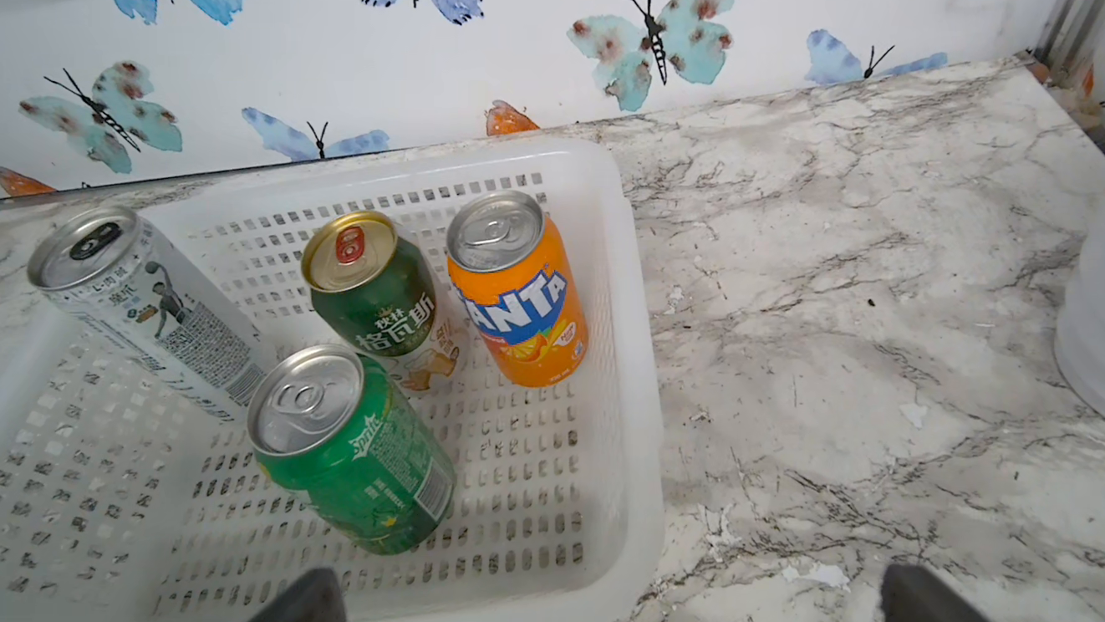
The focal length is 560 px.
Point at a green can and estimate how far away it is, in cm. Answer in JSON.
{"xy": [341, 440], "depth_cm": 24.2}
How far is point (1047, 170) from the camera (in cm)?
42.8
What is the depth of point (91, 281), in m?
0.27
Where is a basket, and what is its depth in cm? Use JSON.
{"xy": [96, 537], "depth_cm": 30.4}
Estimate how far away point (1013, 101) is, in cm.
47.7
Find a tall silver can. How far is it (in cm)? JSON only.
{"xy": [107, 265], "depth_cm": 27.6}
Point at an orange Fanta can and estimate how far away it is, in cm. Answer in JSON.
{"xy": [503, 241], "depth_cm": 29.2}
